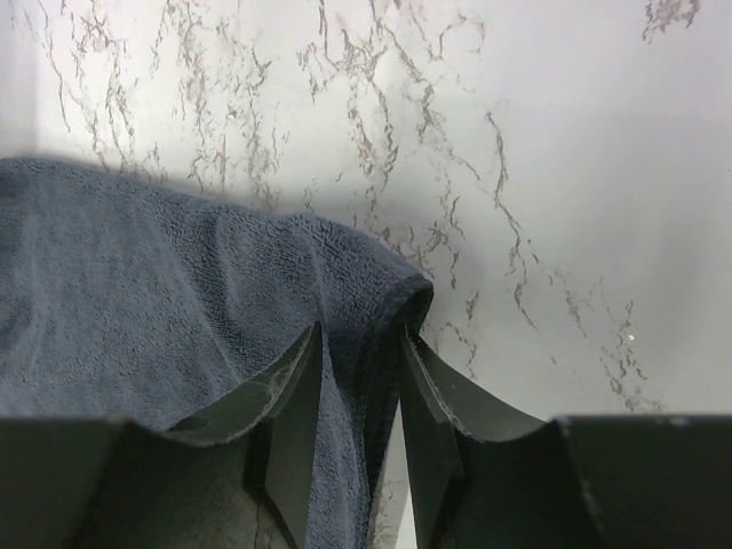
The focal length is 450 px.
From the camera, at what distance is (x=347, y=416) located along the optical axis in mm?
159

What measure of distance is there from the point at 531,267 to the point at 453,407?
75mm

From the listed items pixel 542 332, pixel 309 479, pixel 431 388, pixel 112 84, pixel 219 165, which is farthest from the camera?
pixel 112 84

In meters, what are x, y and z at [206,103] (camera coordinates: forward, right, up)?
(0.193, -0.069, 0.075)

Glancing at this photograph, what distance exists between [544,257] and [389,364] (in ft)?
0.197

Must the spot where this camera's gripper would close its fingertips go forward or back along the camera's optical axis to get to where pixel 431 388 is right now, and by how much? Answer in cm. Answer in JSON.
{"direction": "back", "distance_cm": 5.5}

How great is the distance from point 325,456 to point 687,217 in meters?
0.147

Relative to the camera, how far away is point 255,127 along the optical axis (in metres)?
0.183

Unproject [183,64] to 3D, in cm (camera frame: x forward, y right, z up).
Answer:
(19.7, -8.0, 9.4)

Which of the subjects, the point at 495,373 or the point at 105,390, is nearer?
the point at 495,373

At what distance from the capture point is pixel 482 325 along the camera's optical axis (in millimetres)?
152

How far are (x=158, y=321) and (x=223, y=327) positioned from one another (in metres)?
0.047

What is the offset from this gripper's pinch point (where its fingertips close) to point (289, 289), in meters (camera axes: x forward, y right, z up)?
(0.010, -0.024, 0.016)

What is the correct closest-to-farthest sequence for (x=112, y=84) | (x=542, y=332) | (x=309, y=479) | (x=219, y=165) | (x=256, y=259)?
(x=309, y=479) < (x=542, y=332) < (x=256, y=259) < (x=219, y=165) < (x=112, y=84)

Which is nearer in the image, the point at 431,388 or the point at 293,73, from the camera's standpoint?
the point at 431,388

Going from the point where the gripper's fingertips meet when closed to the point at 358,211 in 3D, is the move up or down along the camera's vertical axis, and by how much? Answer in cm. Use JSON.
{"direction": "up", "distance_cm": 4.5}

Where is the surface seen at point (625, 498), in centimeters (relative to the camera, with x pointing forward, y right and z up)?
(3.1, 1.8, -1.5)

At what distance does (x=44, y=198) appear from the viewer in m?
0.240

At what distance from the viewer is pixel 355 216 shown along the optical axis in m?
0.168

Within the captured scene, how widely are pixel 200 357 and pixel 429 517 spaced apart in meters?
0.139

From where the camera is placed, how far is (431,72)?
14.9cm

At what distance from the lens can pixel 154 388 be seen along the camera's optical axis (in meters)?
0.208

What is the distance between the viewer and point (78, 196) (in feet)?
0.737

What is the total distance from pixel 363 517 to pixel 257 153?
149mm

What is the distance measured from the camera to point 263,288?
0.540ft

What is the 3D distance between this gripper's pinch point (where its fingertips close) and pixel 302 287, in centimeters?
2.6

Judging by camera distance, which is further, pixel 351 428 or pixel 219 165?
pixel 219 165
